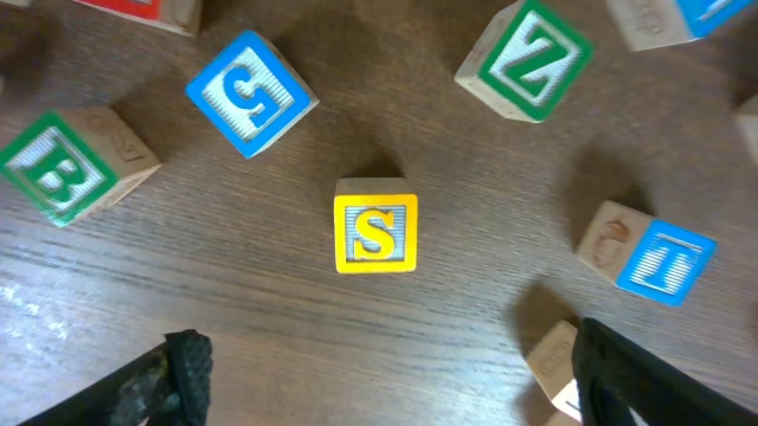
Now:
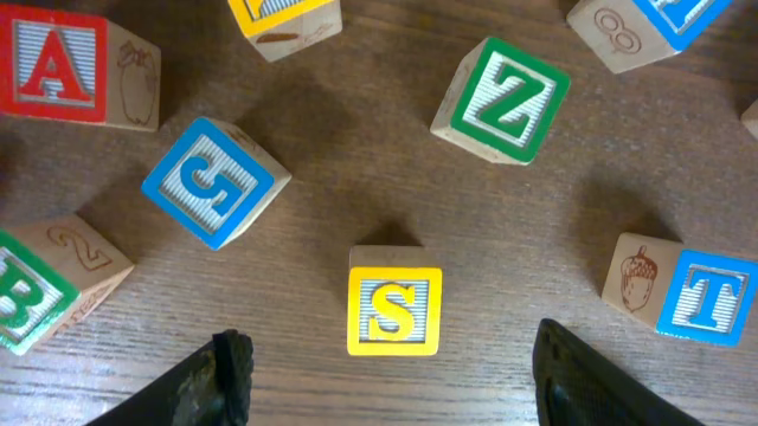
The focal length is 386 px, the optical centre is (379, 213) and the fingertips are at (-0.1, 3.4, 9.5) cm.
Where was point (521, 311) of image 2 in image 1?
[504, 256]
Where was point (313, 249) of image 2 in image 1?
[330, 172]
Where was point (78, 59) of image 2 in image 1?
out of view
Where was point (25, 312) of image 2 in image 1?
[69, 190]
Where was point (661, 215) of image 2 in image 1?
[643, 190]
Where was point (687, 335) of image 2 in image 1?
[640, 292]
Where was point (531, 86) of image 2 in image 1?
[557, 50]
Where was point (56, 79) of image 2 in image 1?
out of view
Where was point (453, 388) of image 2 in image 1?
[432, 313]
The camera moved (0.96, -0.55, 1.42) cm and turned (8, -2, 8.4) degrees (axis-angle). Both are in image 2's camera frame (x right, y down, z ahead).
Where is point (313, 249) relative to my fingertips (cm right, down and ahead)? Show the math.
In image 1: (330, 172)
Lens distortion: small
With the camera's turn undone = (330, 172) rotated by (-8, 2, -8.4) degrees = (342, 232)
Parallax in x = 342 - 313 = 29 px
Pixels from centre = 342 - 379 = -37 px
Depth = (focal length × move right - pixels from centre × move ahead) / parallax = (386 × 0.96 - (-37) × 1.42) / 29 = (370.56 - (-52.54)) / 29 = 423.1 / 29 = 14.6 cm
Right of the camera = (x - centre x) × depth / focal length = (313 - 379) × 14.6 / 386 = -2.5 cm
Down from the camera = (y - centre y) × depth / focal length = (249 - 213) × 14.6 / 386 = 1.4 cm
Offset = (right, down, depth) - fingertips = (-2.5, 1.4, 14.6) - (-0.1, 3.4, 9.5) = (-2.4, -2.0, 5.1) cm
If I closed now, would that point be between the fingertips? no
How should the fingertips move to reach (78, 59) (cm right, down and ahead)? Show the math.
In image 1: out of view, so can't triangulate
Depth by eye ≈ 10.9 cm
Right of the camera = (x - centre x) × depth / focal length = (78 - 379) × 10.9 / 386 = -8.5 cm
Down from the camera = (y - centre y) × depth / focal length = (59 - 213) × 10.9 / 386 = -4.3 cm
Offset = (right, down, depth) - fingertips = (-8.5, -4.3, 10.9) - (-0.1, 3.4, 9.5) = (-8.4, -7.7, 1.4) cm
If I closed now, would that point be between the fingertips? no
